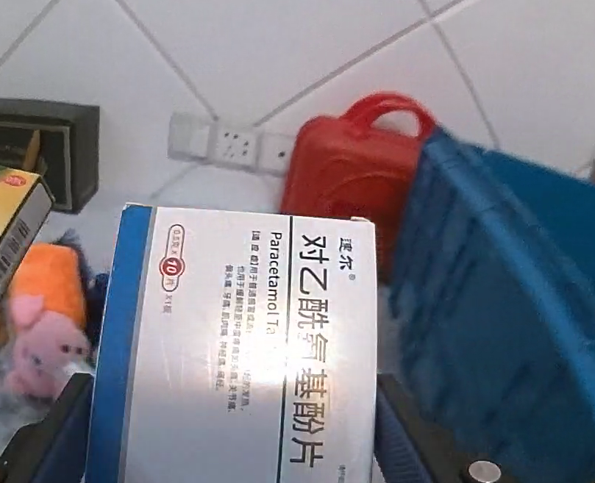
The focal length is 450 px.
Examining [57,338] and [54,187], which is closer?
[57,338]

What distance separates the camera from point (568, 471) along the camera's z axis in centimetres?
18.3

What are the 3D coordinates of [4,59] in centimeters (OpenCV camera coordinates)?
(-53.1, -35.0, 66.4)

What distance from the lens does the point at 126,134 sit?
756mm

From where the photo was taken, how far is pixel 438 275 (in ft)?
1.327

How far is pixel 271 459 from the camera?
0.093 m

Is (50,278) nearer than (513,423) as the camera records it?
No

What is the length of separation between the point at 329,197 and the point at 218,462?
57.3 centimetres

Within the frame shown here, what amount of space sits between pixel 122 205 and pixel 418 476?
79.3 cm

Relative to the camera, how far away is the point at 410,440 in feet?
0.285

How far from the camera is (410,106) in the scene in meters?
0.648

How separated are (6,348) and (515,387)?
20.31 inches

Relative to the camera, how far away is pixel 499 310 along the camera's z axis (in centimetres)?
29.3

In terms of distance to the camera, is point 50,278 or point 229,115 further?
point 229,115

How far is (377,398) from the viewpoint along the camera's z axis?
0.105 meters

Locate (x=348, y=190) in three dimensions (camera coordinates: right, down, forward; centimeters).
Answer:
(7.3, -7.3, 64.0)

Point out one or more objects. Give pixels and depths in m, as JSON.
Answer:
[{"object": "pink pig plush", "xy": [41, 345], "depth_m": 0.362}, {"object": "blue plastic bin", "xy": [573, 345], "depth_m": 0.211}, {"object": "white-and-blue paracetamol box", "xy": [243, 309], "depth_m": 0.107}, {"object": "orange plush", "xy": [47, 287], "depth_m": 0.427}]

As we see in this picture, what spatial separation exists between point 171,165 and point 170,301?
72.7 cm
